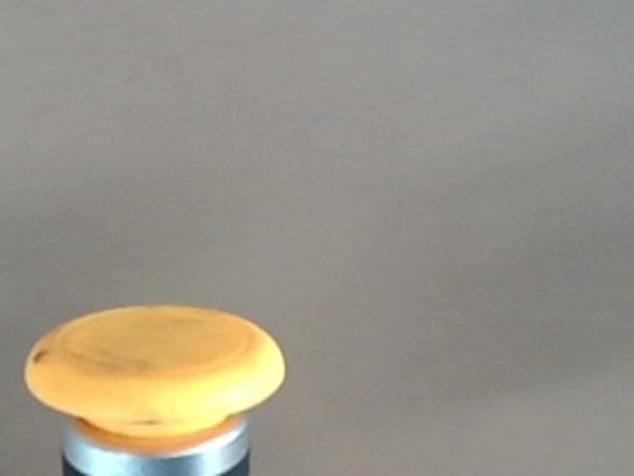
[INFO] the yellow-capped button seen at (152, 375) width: 3.7 cm
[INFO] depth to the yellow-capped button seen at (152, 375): 12.6 cm
